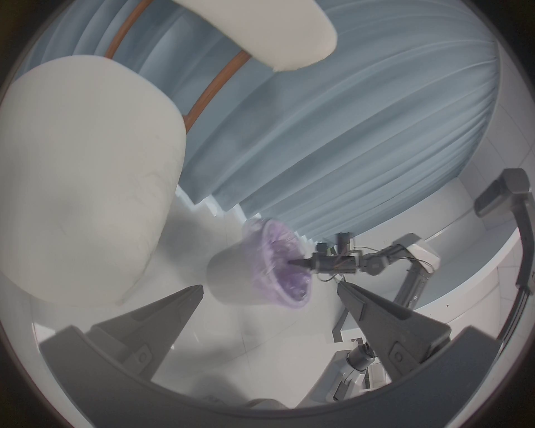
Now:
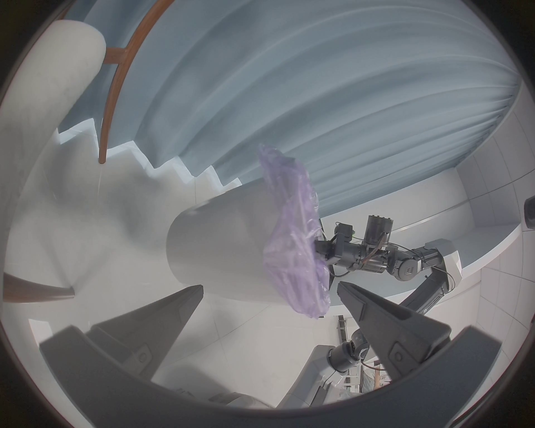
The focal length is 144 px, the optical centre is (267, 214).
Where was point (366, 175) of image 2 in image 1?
[372, 201]
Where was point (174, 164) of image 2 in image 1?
[208, 202]
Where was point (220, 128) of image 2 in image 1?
[248, 175]
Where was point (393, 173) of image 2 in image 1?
[397, 195]
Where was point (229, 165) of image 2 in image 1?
[252, 202]
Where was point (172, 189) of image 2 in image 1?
[207, 222]
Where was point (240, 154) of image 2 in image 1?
[261, 193]
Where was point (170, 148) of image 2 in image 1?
[211, 190]
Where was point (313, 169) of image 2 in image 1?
[323, 201]
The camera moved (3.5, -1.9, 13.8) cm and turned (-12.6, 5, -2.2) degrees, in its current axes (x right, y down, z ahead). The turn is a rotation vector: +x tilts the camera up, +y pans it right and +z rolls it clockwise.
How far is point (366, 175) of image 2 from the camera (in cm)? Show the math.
In image 1: (372, 201)
Lens distortion: too large to triangulate
Depth by eye ≈ 109.6 cm
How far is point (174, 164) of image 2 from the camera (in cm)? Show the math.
In image 1: (208, 202)
Lens distortion: too large to triangulate
Depth by eye ≈ 56.8 cm
